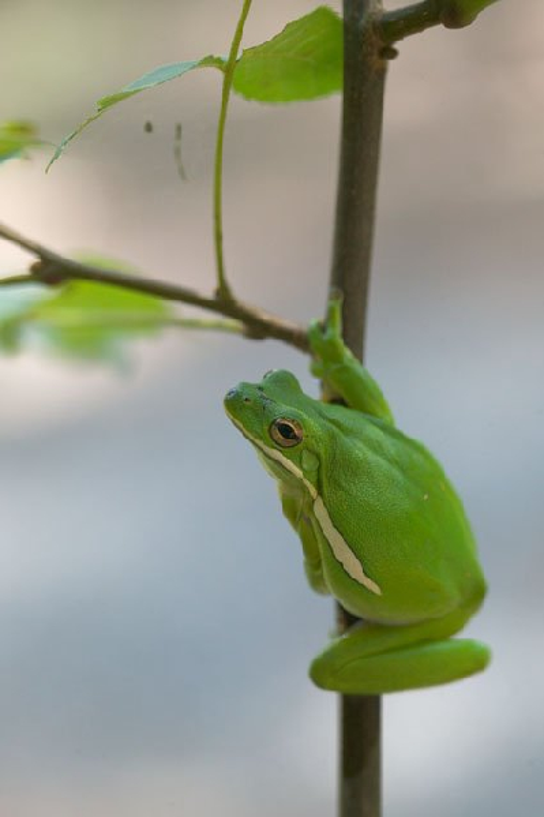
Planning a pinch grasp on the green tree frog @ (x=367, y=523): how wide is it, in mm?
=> 21mm
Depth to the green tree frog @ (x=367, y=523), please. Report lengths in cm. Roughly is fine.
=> 21cm
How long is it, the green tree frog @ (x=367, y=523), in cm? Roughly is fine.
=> 5cm
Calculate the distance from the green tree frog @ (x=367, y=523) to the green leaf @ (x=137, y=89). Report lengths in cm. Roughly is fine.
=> 7cm
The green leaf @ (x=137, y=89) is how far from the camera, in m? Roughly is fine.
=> 0.17m
